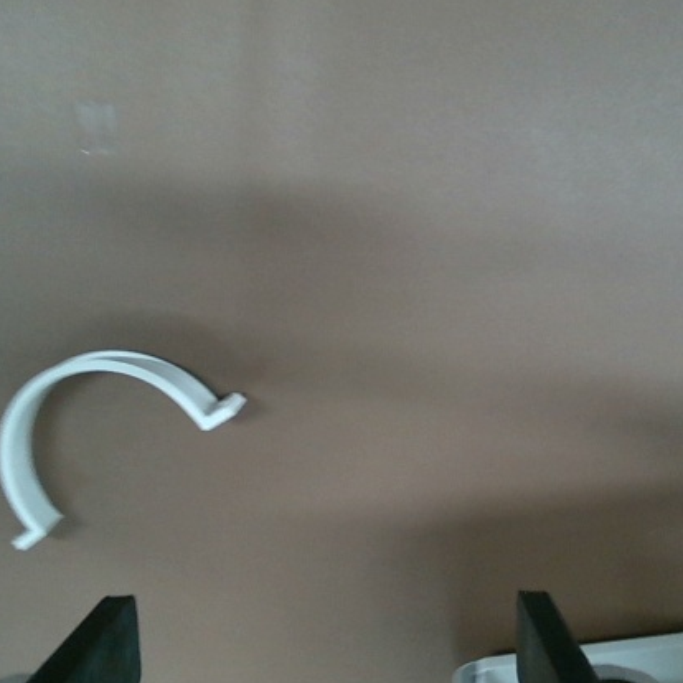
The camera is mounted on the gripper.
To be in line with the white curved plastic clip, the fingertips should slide 0.236m left.
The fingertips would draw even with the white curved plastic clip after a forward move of 0.277m.
